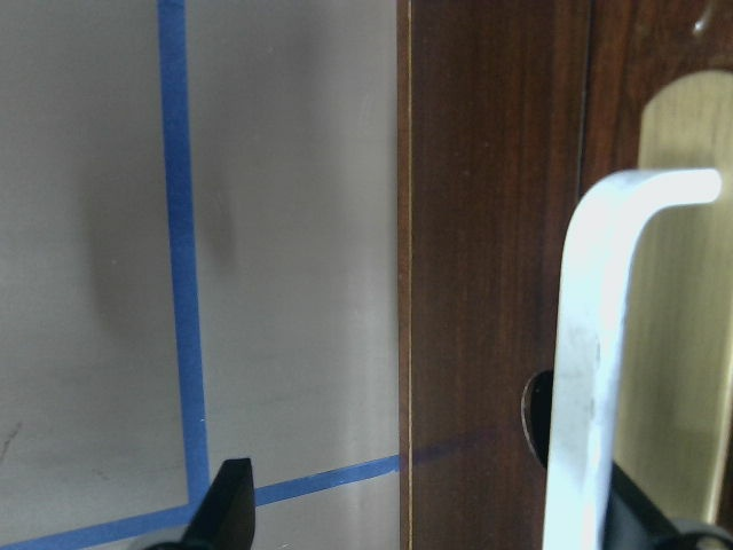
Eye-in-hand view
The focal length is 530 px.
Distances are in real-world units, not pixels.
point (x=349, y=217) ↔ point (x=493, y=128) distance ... 8.6 centimetres
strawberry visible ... false
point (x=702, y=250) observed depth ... 12.0 centimetres
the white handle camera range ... 11.5 centimetres
